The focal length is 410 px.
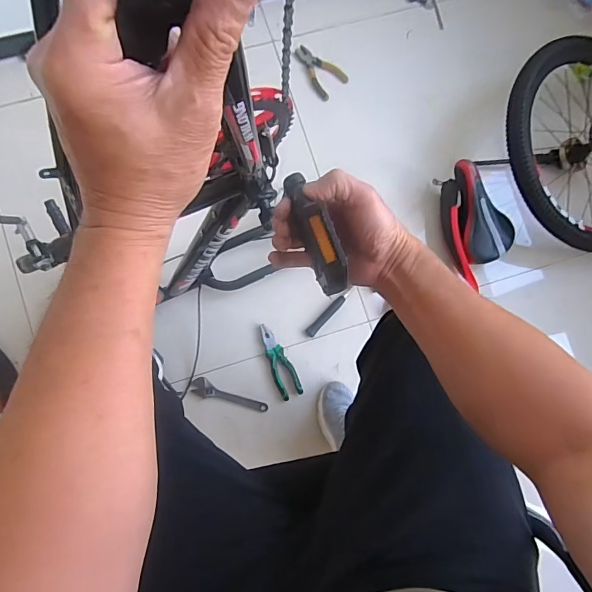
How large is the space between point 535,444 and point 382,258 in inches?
8.09

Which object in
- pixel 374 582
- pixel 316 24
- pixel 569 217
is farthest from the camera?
pixel 316 24

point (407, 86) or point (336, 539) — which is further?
point (407, 86)

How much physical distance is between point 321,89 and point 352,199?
87.4cm

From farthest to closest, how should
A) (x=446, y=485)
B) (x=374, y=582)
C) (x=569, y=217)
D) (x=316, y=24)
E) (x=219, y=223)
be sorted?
1. (x=316, y=24)
2. (x=569, y=217)
3. (x=219, y=223)
4. (x=446, y=485)
5. (x=374, y=582)

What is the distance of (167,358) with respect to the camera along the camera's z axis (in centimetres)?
94.5

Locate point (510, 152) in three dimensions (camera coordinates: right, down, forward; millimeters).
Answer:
(482, -314, 1044)

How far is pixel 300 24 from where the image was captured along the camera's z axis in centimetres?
118.7

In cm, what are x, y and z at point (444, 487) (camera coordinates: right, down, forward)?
(15.2, 20.1, 41.6)

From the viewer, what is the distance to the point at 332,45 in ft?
3.917

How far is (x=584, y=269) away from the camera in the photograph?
48.71 inches

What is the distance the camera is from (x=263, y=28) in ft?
3.886

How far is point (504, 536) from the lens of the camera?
375 mm

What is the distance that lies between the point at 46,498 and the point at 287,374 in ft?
2.682

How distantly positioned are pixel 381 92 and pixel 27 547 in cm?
127.2

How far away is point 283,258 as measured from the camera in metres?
0.476

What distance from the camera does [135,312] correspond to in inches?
8.54

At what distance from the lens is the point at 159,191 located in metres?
0.217

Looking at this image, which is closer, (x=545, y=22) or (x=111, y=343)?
(x=111, y=343)

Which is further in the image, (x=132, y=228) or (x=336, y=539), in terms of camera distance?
(x=336, y=539)

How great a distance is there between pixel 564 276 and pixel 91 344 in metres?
1.392

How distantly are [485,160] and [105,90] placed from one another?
1.105 m

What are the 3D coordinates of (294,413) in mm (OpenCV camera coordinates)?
(-7, 292, 967)
